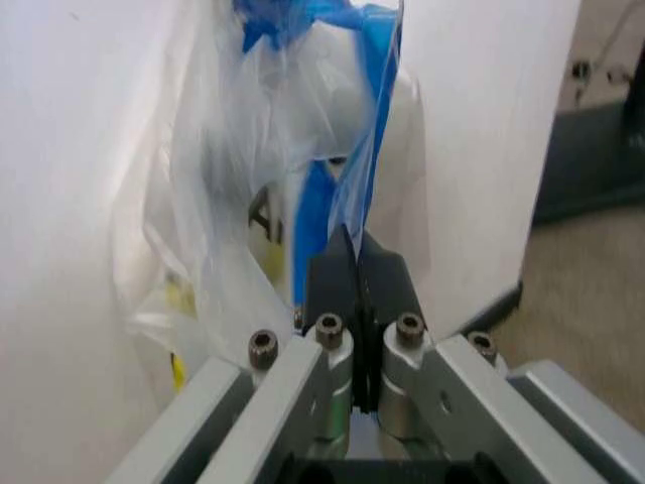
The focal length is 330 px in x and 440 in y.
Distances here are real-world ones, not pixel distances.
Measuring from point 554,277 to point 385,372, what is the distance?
90.5 centimetres

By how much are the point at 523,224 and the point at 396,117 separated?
43.3 centimetres

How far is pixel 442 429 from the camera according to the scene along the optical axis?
0.080 meters

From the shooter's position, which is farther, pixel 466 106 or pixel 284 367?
pixel 466 106

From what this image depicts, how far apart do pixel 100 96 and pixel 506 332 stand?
2.551ft

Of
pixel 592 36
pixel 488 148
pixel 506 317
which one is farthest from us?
pixel 592 36

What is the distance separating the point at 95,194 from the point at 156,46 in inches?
4.05

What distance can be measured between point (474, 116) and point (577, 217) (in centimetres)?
73.0

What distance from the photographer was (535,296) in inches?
30.29

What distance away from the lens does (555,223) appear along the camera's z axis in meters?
0.936

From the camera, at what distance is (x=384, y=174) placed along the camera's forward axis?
1.217 ft

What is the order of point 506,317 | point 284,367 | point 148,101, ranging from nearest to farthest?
point 284,367 → point 148,101 → point 506,317

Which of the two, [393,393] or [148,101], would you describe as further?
[148,101]

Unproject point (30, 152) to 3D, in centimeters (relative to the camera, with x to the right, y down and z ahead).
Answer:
(-21.3, -5.0, 23.7)

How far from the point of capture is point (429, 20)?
36.7 centimetres

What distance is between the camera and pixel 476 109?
45.5 cm

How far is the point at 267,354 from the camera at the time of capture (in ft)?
0.288

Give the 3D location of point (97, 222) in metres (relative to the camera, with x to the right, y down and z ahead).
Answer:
(-0.189, -0.014, 0.274)

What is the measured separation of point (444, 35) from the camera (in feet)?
1.262

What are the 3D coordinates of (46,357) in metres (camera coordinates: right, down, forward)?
(-0.248, 0.077, 0.293)

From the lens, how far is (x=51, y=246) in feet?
0.866

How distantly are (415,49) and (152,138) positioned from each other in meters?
0.289

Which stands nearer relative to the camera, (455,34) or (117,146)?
(117,146)
